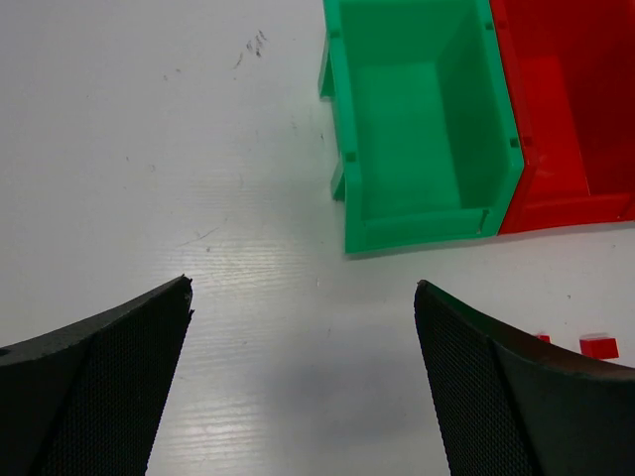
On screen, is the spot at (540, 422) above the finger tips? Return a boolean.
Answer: False.
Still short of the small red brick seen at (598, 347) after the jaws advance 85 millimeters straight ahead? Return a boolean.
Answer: False
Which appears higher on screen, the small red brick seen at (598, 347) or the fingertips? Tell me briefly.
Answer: In the frame, the fingertips appear higher than the small red brick seen at (598, 347).
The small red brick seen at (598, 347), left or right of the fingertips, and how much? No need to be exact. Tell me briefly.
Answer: About 235 millimeters to the right.
